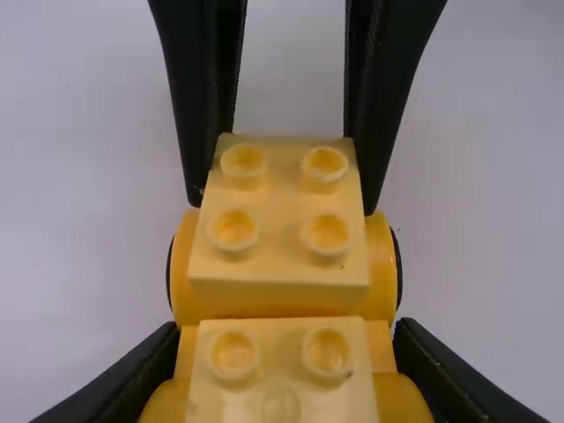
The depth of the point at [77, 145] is 15.8 cm.
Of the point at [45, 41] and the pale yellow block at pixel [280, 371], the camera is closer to the pale yellow block at pixel [280, 371].
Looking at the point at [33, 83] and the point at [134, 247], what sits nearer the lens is the point at [134, 247].
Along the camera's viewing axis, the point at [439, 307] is 11.0 cm out.
